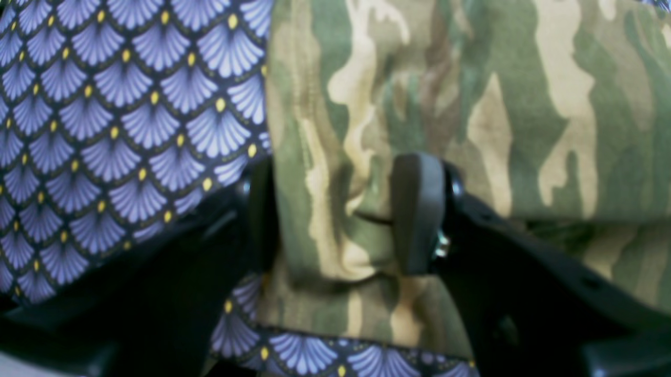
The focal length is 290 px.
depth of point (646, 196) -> 4.0 inches.
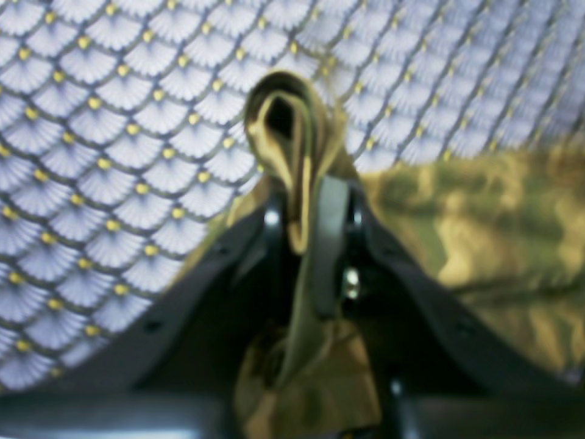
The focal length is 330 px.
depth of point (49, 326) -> 7.8 inches.
